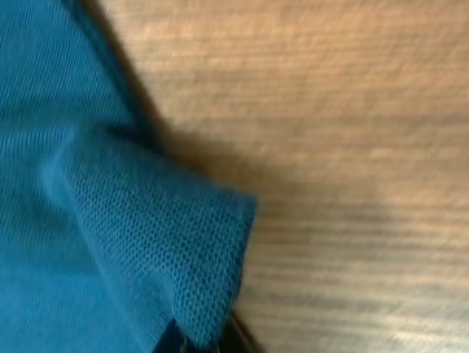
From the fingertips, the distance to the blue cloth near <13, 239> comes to 66 millimetres.
